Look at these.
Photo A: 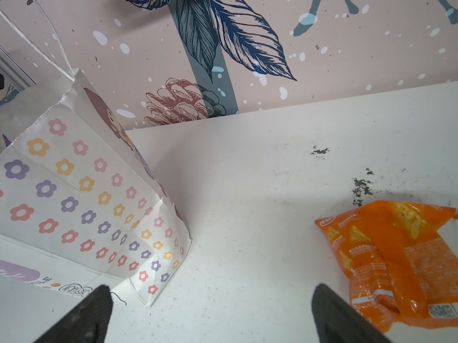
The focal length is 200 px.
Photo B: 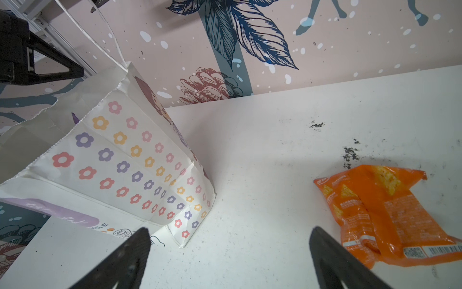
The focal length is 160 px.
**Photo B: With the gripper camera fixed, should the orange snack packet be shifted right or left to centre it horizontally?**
left

